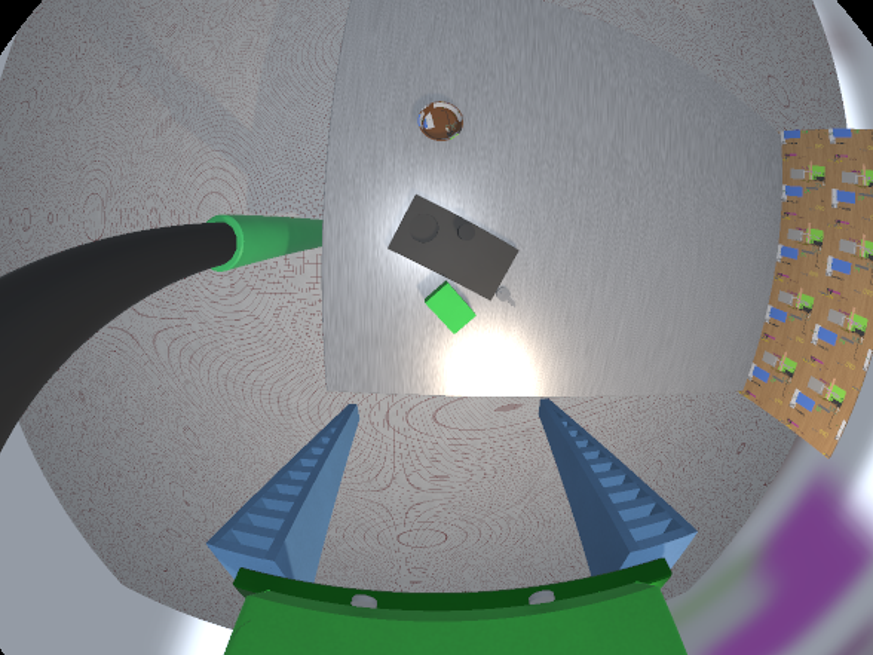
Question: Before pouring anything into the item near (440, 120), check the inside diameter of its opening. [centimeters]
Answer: 5.9

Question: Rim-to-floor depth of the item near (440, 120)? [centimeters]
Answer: 1.4

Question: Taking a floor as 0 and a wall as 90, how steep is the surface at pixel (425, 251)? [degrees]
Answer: 0

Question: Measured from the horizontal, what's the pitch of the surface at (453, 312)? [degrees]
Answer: 0

